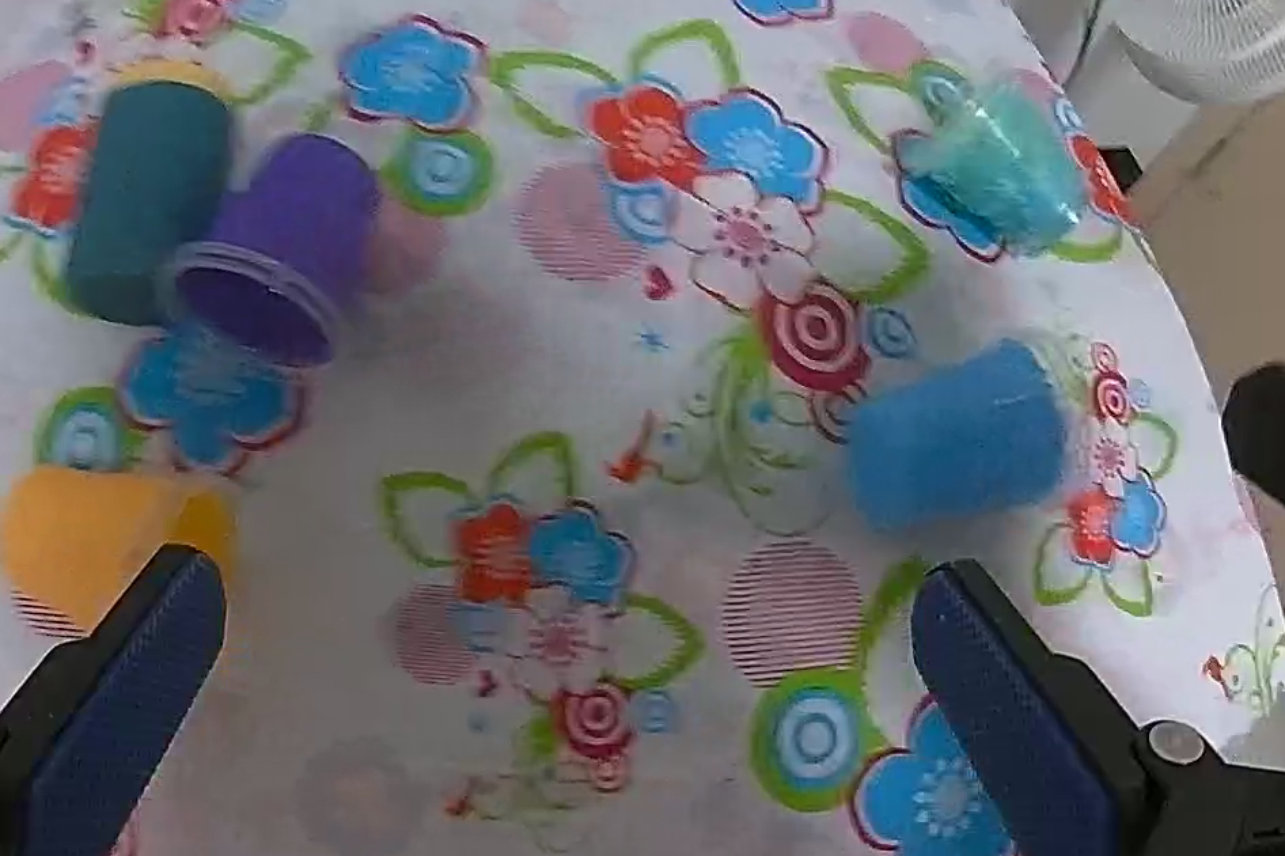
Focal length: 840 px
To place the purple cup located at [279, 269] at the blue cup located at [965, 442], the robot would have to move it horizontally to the right in the image.
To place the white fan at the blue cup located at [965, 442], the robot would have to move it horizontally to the left in the image.
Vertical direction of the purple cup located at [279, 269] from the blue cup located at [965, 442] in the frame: up
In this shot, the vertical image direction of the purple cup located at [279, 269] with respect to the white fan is down.
